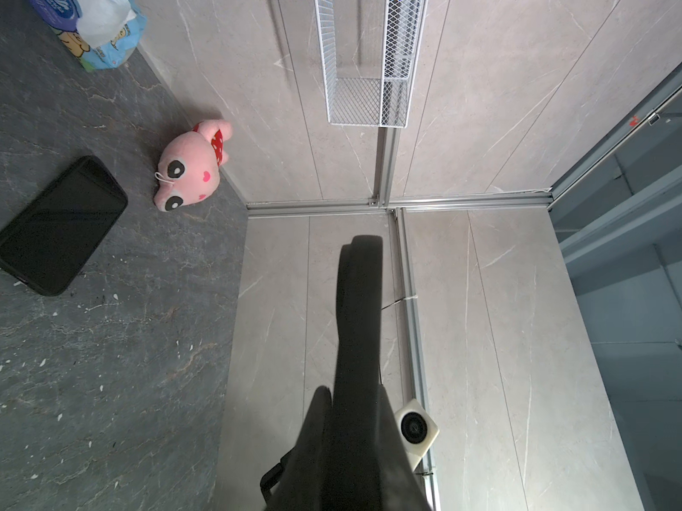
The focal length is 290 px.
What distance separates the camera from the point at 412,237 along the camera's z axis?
2.854 feet

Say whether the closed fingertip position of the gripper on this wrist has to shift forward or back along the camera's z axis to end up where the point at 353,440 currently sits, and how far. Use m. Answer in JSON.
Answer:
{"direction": "back", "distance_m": 0.037}

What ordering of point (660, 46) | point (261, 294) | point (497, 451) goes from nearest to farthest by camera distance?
point (660, 46)
point (497, 451)
point (261, 294)

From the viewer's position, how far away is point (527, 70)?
504mm

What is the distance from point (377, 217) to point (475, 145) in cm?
33.9

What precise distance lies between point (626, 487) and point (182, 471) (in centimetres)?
92.8

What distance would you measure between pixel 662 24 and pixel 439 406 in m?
0.802

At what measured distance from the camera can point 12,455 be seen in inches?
11.05

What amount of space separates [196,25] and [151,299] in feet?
1.326

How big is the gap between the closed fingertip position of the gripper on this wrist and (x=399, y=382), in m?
0.708

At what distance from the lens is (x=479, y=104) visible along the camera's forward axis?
1.877 ft

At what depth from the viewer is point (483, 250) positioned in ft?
2.782

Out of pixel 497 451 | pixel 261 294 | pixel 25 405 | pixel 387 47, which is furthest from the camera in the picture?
pixel 261 294

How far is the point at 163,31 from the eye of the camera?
441 mm

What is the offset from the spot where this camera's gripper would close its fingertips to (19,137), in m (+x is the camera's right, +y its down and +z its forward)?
(-0.314, -0.154, 0.185)

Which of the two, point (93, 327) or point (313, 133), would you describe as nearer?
point (93, 327)

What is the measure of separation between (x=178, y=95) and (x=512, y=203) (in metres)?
0.922

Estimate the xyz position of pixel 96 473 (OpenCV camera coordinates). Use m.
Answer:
(-0.296, 0.247, 0.368)

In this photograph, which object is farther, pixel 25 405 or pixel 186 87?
pixel 186 87

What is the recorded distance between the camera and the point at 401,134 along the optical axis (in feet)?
2.126

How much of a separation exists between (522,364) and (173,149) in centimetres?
89.0

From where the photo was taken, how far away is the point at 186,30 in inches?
17.31

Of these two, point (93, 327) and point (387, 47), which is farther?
point (387, 47)

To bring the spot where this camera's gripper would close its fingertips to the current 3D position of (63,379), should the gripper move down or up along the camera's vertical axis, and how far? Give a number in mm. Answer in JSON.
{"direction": "down", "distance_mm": 79}

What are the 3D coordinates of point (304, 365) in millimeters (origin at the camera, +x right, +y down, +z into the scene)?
(-95, 272, 779)

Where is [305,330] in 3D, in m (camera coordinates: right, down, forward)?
(-0.097, 0.191, 0.809)

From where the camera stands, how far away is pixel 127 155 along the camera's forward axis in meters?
0.411
